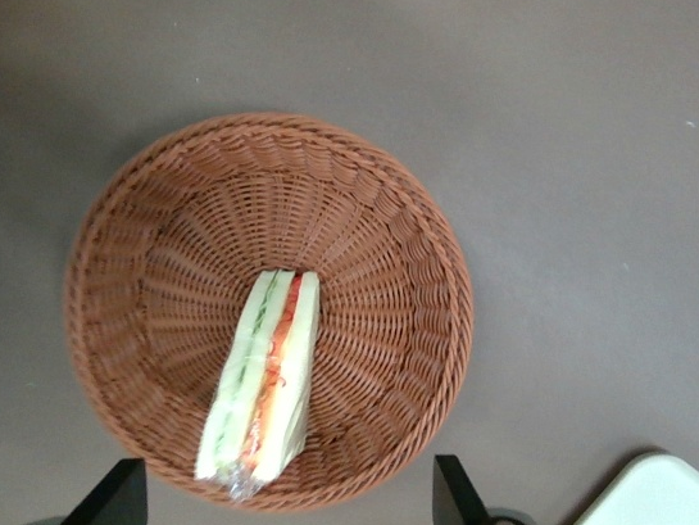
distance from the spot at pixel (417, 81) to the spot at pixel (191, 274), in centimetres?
About 23.0 cm, straight-line.
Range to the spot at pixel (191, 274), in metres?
Its depth is about 0.391 m.
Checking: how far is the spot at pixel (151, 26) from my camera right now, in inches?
Roughly 15.0 in from the viewpoint.
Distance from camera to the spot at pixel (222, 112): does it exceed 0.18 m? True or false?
True
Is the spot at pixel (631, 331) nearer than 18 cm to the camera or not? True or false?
False
